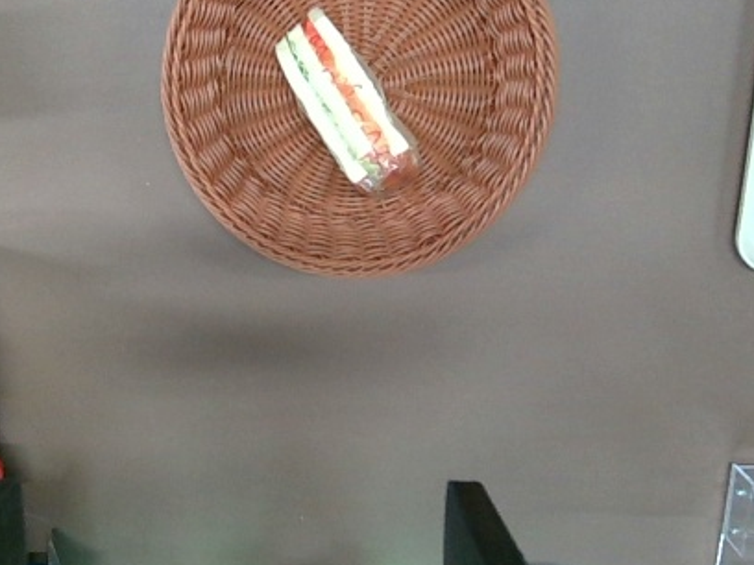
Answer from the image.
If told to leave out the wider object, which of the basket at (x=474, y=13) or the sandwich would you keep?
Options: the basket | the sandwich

the sandwich

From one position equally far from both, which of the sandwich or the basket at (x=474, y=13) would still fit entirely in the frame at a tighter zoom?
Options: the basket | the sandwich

the sandwich

